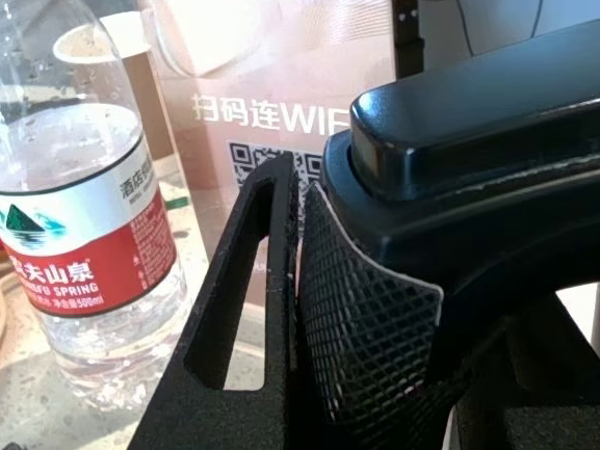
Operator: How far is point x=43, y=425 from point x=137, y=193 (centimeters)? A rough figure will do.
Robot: 12 centimetres.
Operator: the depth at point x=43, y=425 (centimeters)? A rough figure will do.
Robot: 30 centimetres.
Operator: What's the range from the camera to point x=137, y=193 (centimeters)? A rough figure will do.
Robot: 26 centimetres.
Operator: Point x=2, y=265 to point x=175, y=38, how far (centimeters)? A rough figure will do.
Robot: 21 centimetres.
